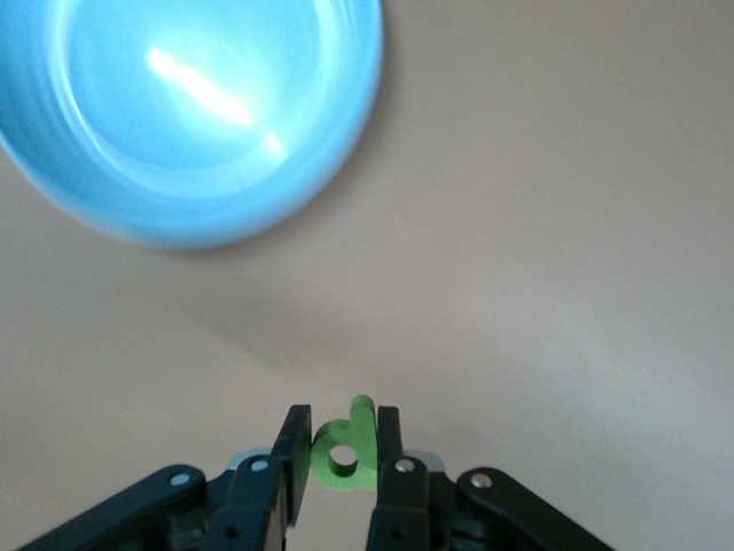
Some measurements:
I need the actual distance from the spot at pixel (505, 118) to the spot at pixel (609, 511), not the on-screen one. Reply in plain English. About 22.2 cm, straight-line.
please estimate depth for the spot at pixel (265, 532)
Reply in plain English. It's roughly 8.5 cm from the lens.
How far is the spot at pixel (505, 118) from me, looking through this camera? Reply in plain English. It's about 23.1 cm away.
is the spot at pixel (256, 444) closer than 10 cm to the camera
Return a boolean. false
